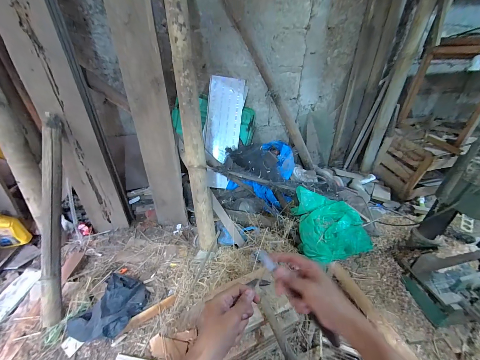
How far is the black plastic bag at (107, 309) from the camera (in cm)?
77.4
